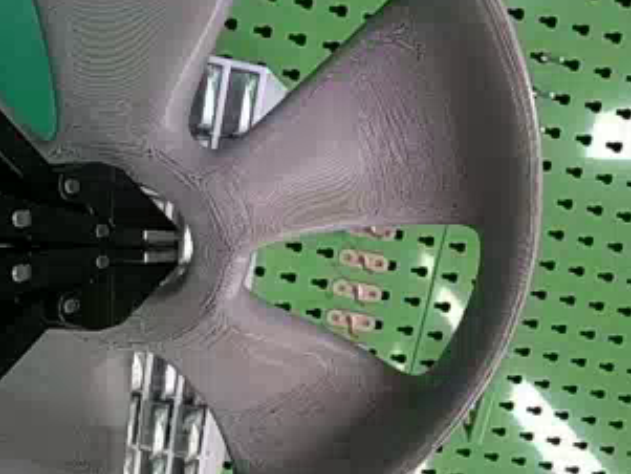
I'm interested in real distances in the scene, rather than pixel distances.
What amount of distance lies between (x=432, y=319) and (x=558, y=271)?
21.5 cm

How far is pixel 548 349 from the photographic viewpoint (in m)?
0.71

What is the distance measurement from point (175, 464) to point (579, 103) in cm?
76.7

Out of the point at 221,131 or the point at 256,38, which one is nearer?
the point at 221,131

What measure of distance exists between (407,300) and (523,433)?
12.51 inches

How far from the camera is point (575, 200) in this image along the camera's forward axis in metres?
0.67

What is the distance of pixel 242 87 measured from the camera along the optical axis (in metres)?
0.53

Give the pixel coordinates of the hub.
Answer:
(214, 227)

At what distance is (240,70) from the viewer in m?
0.52

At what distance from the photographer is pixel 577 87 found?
637mm

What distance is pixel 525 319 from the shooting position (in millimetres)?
713

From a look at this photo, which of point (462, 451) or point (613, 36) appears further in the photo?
point (462, 451)

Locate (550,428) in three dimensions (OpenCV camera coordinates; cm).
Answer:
(40.3, 32.9, 73.3)

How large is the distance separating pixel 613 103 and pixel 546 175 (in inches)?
5.61

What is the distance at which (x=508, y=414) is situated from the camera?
734 mm

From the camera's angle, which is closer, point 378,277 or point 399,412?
point 399,412

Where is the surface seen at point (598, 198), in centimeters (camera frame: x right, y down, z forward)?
(44.0, -6.1, 66.3)

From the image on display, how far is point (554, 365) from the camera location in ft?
2.34
